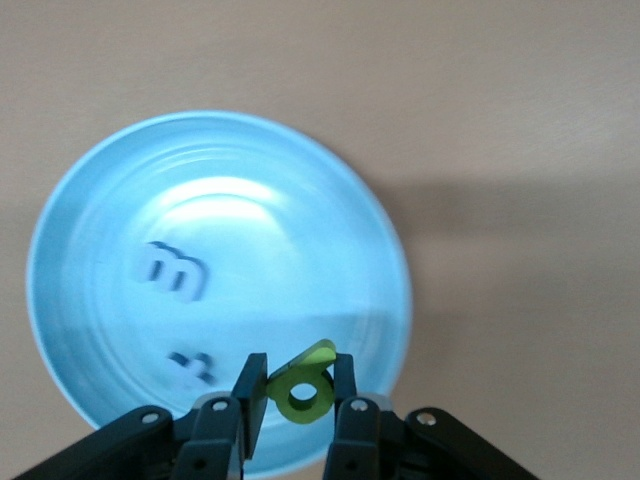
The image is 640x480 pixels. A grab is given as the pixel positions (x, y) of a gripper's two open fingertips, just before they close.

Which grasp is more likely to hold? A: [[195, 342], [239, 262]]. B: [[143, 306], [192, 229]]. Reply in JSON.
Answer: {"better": "B", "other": "misses"}

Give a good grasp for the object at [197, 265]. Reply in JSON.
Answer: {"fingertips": [[120, 248], [227, 289]]}

